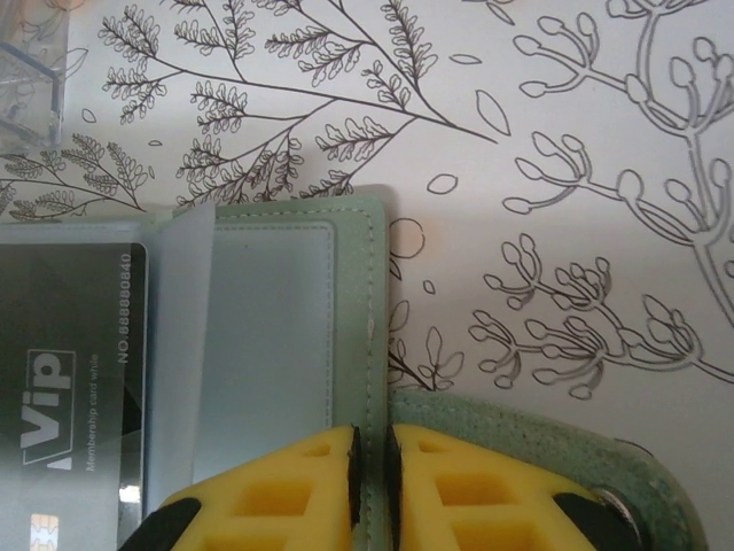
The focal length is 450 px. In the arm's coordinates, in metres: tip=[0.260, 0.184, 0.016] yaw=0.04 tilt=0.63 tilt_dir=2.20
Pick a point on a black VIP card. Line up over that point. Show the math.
Black VIP card: pixel (72, 299)
Spot straight below the gripper: (376, 445)
Gap right in the image ≈ -0.076 m
Gap up in the image ≈ 0.032 m
Image right, in the arm's axes = (cos(yaw), sin(yaw)) = (cos(0.04), sin(0.04)) = (0.999, 0.040)
Image up, in the arm's axes = (-sin(yaw), cos(yaw)) = (-0.040, 0.999)
Move = gap right · image right + gap up · image up = -0.076 · (0.999, 0.040) + 0.032 · (-0.040, 0.999) = (-0.077, 0.029) m
New position = tip + move = (0.260, 0.184) + (-0.077, 0.029) = (0.183, 0.213) m
Length of the move = √((-0.077)² + 0.029²) = 0.082 m
Lined up before moving (within 0.02 m)? 0.082 ≥ 0.02, so no
